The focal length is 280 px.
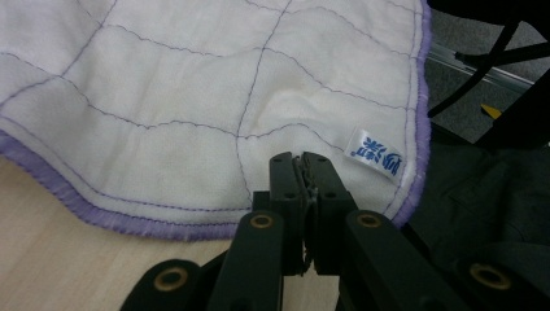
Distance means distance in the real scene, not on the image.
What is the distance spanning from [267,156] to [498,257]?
0.17 meters

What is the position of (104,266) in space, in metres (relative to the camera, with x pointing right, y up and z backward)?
(-0.060, -0.039, -0.097)

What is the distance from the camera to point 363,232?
64 millimetres

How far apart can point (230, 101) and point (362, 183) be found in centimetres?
6.5

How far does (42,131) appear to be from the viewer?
0.353ft

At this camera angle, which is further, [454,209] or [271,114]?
[454,209]

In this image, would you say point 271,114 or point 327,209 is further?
point 271,114

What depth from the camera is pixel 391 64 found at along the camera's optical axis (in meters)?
0.16

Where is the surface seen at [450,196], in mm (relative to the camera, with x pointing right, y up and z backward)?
(154, -36, -245)

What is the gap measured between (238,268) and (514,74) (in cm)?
139.7

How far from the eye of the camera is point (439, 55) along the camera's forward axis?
3.587ft

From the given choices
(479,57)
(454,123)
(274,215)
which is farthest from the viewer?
(479,57)

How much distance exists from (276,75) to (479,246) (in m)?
0.20

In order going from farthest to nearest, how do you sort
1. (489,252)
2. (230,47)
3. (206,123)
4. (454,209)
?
(454,209), (489,252), (230,47), (206,123)

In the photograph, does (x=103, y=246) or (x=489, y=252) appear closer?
(x=103, y=246)

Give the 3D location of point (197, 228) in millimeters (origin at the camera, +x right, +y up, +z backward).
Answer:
(-26, -24, -93)

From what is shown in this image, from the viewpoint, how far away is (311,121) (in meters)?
0.13

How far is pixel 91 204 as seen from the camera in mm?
106

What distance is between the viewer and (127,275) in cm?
9.8

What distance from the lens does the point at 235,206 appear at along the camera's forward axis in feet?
0.33

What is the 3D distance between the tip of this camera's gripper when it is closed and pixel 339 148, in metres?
0.02

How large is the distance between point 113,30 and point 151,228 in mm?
105

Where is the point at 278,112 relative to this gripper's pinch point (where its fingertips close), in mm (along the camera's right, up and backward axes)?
(-8, 27, -15)

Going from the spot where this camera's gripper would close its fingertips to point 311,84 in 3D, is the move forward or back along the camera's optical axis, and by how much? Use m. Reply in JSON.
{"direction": "forward", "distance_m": 0.030}

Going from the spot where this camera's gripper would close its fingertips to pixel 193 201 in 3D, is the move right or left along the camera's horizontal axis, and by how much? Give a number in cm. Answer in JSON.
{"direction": "left", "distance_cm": 3.7}

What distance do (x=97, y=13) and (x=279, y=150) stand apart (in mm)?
117

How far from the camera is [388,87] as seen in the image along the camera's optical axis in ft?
0.51
